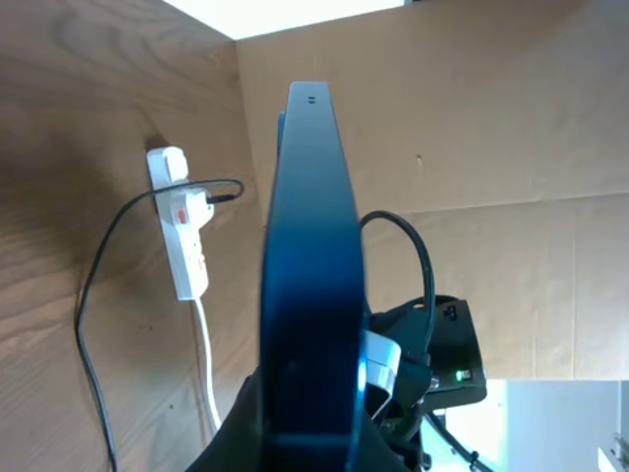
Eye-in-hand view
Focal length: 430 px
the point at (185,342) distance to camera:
589mm
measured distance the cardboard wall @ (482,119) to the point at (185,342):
673mm
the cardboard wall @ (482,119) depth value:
830mm
